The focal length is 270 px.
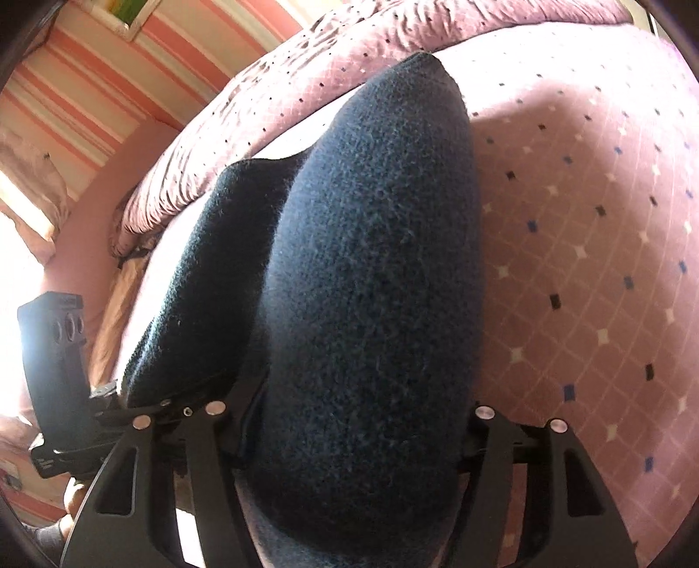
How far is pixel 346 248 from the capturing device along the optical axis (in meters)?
0.09

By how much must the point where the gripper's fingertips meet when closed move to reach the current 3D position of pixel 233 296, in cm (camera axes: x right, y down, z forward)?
(-6.8, -3.1, 1.4)

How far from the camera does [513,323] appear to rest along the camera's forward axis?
0.421ft

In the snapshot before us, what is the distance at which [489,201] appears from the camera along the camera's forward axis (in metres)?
0.17

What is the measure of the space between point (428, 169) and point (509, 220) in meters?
0.10

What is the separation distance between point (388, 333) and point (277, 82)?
58.1 cm

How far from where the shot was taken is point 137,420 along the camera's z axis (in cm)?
6.4

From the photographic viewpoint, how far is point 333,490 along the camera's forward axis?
6.1 centimetres

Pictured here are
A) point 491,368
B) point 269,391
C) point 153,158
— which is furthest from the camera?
point 153,158

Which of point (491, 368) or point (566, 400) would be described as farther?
point (491, 368)

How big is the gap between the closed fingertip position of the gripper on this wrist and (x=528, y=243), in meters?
0.13

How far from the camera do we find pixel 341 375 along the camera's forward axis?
0.07 metres

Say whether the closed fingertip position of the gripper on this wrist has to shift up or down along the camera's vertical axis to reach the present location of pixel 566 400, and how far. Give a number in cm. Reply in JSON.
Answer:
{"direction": "down", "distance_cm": 2.0}

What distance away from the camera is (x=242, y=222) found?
165 mm

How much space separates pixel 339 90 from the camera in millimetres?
408

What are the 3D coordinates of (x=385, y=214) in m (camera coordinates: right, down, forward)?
(0.012, -0.025, 0.092)

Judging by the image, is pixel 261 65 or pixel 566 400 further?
pixel 261 65

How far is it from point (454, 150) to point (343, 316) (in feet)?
0.28

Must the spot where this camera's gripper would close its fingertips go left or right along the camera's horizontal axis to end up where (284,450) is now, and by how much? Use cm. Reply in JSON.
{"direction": "left", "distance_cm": 2.2}

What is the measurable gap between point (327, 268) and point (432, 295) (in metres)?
0.04

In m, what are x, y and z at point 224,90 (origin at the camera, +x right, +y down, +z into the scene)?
(-0.354, -0.553, 0.546)

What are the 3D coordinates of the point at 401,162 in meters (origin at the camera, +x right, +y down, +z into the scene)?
(0.021, -0.050, 0.099)

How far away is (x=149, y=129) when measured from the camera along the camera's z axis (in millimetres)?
1173

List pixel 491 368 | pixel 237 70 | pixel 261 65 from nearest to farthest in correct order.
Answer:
pixel 491 368
pixel 261 65
pixel 237 70

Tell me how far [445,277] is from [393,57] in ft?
1.62

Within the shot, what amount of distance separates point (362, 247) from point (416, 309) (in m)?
0.03

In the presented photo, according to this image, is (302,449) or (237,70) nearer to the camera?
(302,449)
